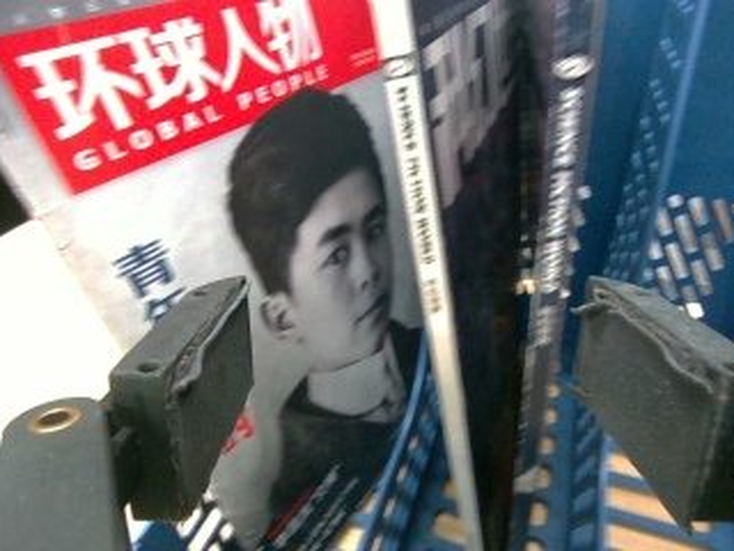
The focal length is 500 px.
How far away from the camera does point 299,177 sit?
0.745ft

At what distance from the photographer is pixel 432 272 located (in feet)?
0.44

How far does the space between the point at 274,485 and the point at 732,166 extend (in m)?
0.29

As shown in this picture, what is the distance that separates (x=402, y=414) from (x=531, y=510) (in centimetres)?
15.0

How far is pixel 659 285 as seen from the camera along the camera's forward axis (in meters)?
0.32

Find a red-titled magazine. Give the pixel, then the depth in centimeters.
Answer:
(267, 196), 21.3 centimeters

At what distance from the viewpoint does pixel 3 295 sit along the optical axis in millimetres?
491

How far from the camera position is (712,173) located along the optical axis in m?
0.27

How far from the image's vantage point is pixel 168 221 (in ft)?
0.60

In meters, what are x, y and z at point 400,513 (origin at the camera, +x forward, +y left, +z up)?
(0.254, -0.017, -0.121)

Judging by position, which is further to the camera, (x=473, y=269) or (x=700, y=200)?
(x=700, y=200)

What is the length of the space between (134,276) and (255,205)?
2.25 inches

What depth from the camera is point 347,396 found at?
26.6 centimetres

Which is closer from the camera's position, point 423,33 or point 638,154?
point 423,33

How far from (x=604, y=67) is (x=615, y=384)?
22.7cm

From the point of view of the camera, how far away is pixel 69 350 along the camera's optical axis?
16.40 inches

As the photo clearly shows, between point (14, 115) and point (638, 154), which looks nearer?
point (14, 115)

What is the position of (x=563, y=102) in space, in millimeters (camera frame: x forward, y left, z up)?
(93, -37, 33)
